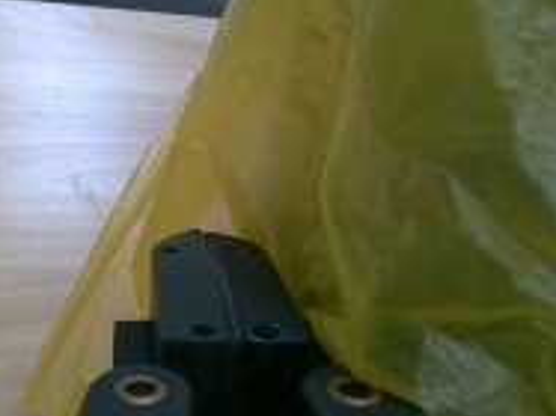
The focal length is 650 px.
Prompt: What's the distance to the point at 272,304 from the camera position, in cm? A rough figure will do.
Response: 9 cm

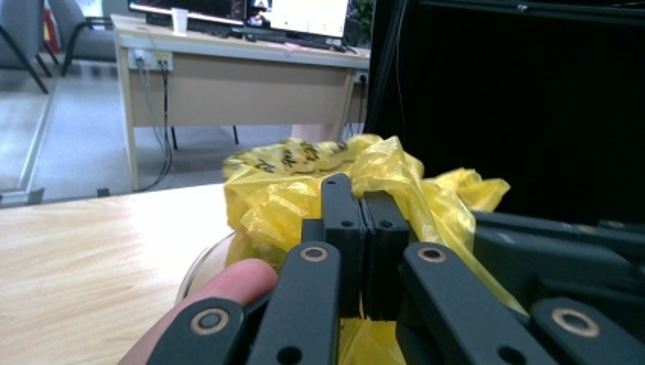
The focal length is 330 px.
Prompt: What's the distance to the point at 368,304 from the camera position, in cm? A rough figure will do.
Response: 9 cm

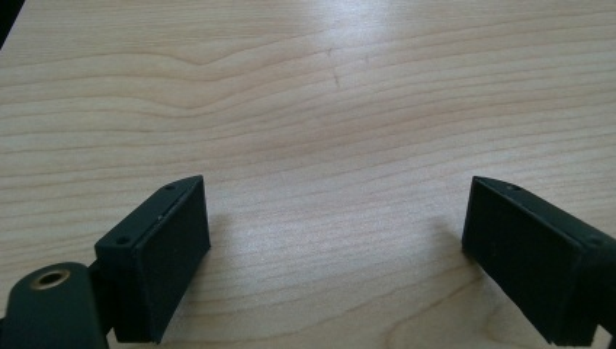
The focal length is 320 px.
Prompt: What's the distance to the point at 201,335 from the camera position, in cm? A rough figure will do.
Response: 9 cm

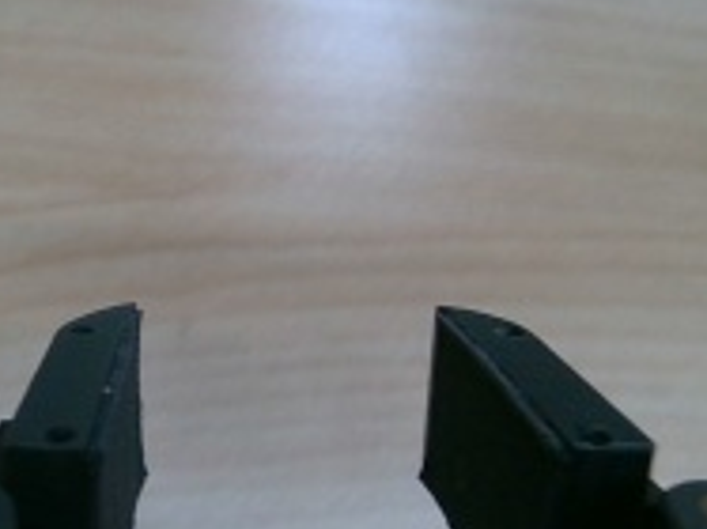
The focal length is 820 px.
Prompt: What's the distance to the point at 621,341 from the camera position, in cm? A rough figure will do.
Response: 17 cm

